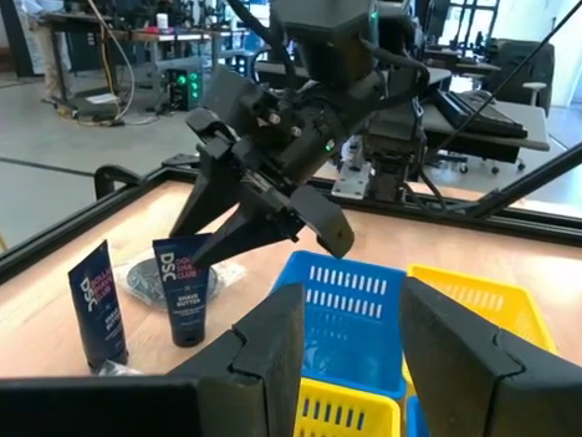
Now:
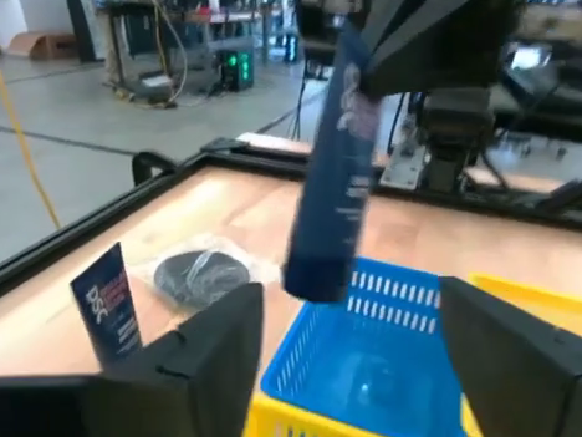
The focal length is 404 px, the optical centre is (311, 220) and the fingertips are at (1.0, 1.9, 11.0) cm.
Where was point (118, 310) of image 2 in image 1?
[105, 301]
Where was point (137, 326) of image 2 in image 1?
[120, 316]
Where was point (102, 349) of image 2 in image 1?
[90, 337]
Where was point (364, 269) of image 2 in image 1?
[321, 264]
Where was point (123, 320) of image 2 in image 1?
[109, 310]
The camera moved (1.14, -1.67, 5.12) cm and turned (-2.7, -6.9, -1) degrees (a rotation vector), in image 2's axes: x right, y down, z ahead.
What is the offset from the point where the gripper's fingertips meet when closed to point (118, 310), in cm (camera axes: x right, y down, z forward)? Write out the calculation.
Same point in image 1: (105, 301)
Lens distortion: small
Corrected for the turn = (105, 301) rotated by (2.7, 6.9, 1) degrees = (163, 275)
Shift in x = 163 - 118 = 45 px
Pixels from centre = 163 - 311 = -148 px
Depth = (focal length · move right - pixels from centre · move ahead) / shift = (404 · 1.14 - (-148) · 5.12) / 45 = (460.56 - (-757.76)) / 45 = 1218.32 / 45 = 27.1 cm
Right of the camera = (x - centre x) · depth / focal length = (118 - 311) · 27.1 / 404 = -12.9 cm
Down from the camera = (y - centre y) · depth / focal length = (310 - 220) · 27.1 / 404 = 6.0 cm
Offset = (right, down, depth) - fingertips = (-12.9, 6.0, 27.1) - (1.0, 1.9, 11.0) = (-13.9, 4.1, 16.1) cm
Between the fingers? no
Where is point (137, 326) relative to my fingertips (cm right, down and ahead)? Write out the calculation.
Same point in image 1: (120, 316)
Lens distortion: small
Corrected for the turn = (120, 316) rotated by (2.7, 6.9, 1) degrees = (177, 289)
Shift in x = 177 - 137 = 40 px
Pixels from centre = 177 - 311 = -134 px
Depth = (focal length · move right - pixels from centre · move ahead) / shift = (404 · 1.14 - (-134) · 5.12) / 40 = (460.56 - (-686.08)) / 40 = 1146.64 / 40 = 28.7 cm
Right of the camera = (x - centre x) · depth / focal length = (137 - 311) · 28.7 / 404 = -12.4 cm
Down from the camera = (y - centre y) · depth / focal length = (326 - 220) · 28.7 / 404 = 7.5 cm
Offset = (right, down, depth) - fingertips = (-12.4, 7.5, 28.7) - (1.0, 1.9, 11.0) = (-13.4, 5.6, 17.7) cm
Between the fingers? no
